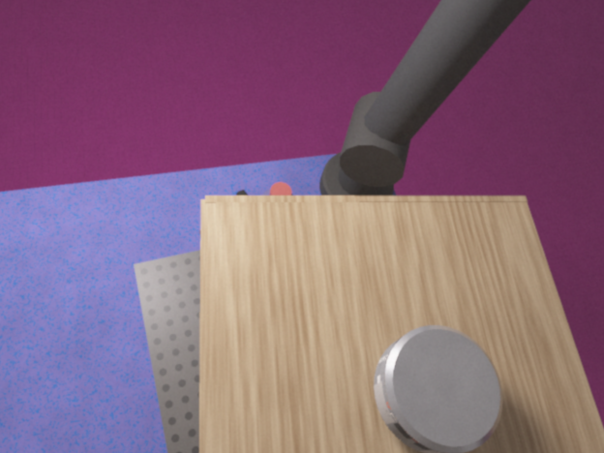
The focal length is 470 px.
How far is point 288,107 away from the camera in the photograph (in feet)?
5.763

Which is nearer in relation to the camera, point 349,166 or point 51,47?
point 349,166

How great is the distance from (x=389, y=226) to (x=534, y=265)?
134 mm

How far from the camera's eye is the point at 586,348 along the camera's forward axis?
4.929ft

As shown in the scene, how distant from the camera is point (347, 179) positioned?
2.446 ft

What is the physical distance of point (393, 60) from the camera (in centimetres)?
195.4

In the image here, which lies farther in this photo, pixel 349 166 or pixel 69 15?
pixel 69 15

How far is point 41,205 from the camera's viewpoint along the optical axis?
0.720 metres

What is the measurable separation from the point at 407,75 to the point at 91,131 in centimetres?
132.8

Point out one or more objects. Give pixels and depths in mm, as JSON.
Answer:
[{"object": "can", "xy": [438, 391], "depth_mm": 323}]

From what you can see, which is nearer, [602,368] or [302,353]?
[302,353]

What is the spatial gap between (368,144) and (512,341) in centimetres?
32.9

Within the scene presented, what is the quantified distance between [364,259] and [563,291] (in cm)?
145.4

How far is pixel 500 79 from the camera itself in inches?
78.78

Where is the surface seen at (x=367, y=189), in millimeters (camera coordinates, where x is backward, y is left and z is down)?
(-748, -103, -59)

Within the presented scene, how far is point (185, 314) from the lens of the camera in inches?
26.69

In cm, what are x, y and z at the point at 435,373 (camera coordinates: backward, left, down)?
(-32.8, -9.2, 10.1)

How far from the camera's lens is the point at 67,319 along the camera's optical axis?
652mm
